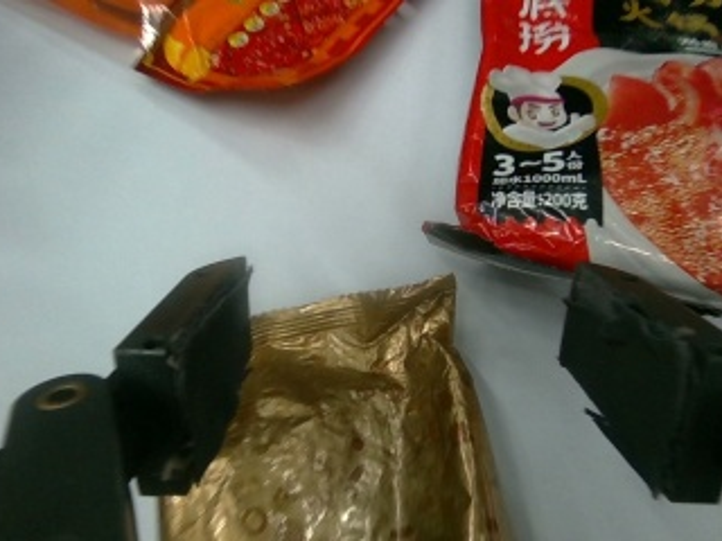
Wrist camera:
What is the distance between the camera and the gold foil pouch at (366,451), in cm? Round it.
12 cm.

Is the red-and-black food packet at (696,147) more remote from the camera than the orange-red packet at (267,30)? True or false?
False.

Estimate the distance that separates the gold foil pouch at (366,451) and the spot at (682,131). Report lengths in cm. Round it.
13 cm.

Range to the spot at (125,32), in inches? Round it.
9 in.

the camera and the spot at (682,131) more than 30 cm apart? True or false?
False.

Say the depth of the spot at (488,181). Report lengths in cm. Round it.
14 cm.

